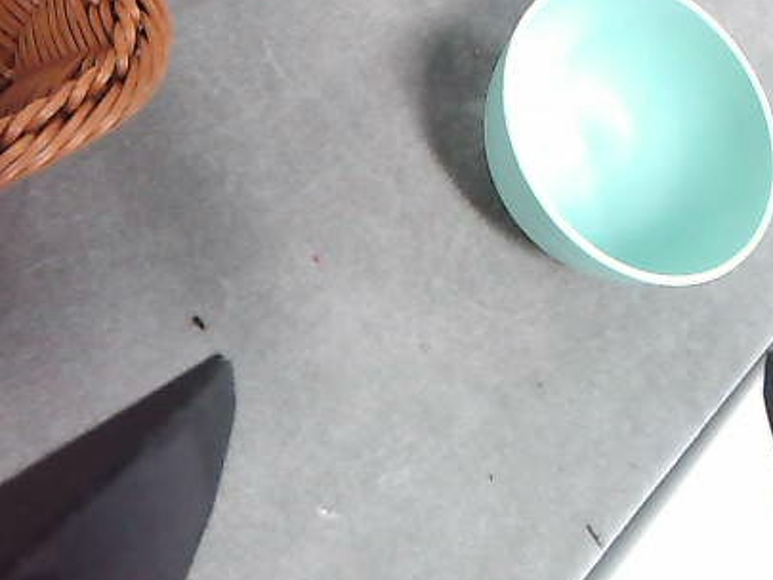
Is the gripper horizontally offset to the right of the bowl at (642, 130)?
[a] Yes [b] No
[b]
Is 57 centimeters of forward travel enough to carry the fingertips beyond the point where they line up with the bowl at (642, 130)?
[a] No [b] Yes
[b]
